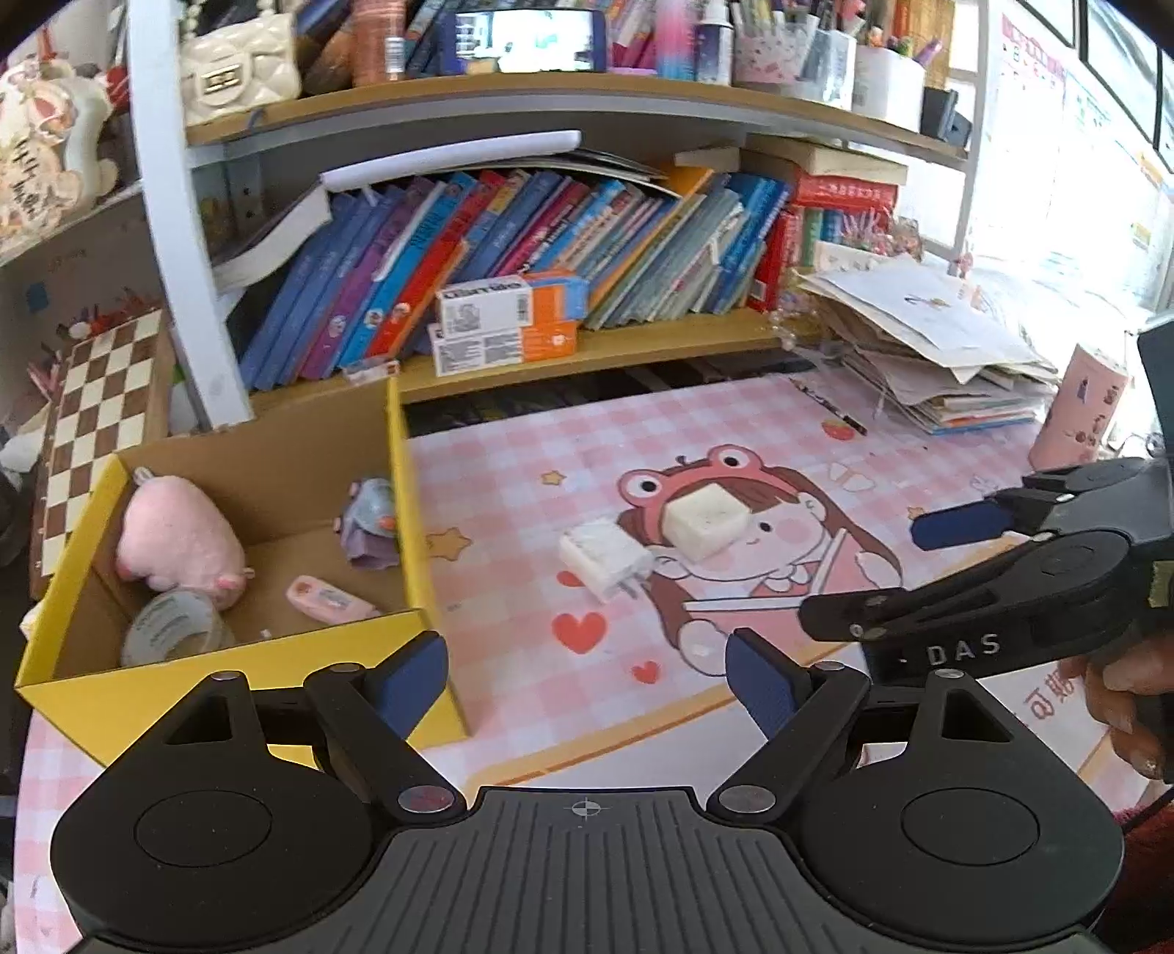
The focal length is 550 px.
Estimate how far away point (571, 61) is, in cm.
38.1
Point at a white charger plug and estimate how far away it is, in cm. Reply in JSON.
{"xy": [606, 556], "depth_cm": 35.9}
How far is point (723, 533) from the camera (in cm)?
38.5
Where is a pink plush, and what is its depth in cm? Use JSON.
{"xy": [180, 533], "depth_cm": 29.1}
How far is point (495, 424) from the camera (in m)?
0.53
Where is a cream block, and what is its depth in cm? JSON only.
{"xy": [706, 523], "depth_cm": 38.2}
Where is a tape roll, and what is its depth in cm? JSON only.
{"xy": [173, 632], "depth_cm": 30.3}
